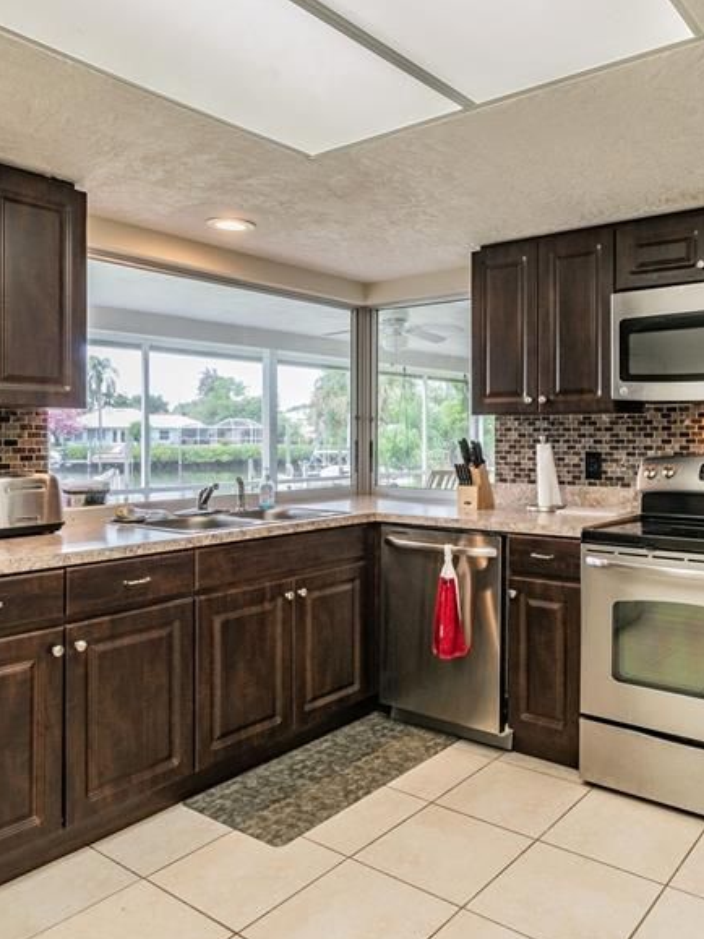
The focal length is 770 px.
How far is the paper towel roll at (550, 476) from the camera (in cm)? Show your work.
Edges: (539, 442), (551, 511)
Real size: about 31.6 cm
Size in the image = sqrt((551 - 539)^2 + (511 - 442)^2) = 70 px
Depth = focal length * real size / size in the image = 770 * 31.6 / 70 = 347.6 cm
